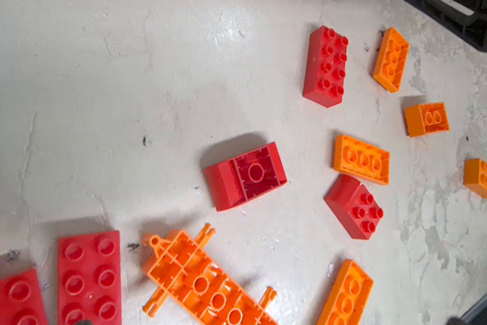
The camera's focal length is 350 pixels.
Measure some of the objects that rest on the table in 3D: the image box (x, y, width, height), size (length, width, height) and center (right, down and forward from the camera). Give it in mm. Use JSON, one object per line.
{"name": "red toy brick", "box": [203, 142, 84, 69], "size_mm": [54, 31, 22], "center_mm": [1, 9, 264]}
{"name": "red toy brick", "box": [325, 174, 59, 66], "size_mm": [47, 32, 23], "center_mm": [97, 35, 309]}
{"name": "red toy brick", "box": [303, 26, 45, 82], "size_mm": [64, 32, 22], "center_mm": [75, -83, 313]}

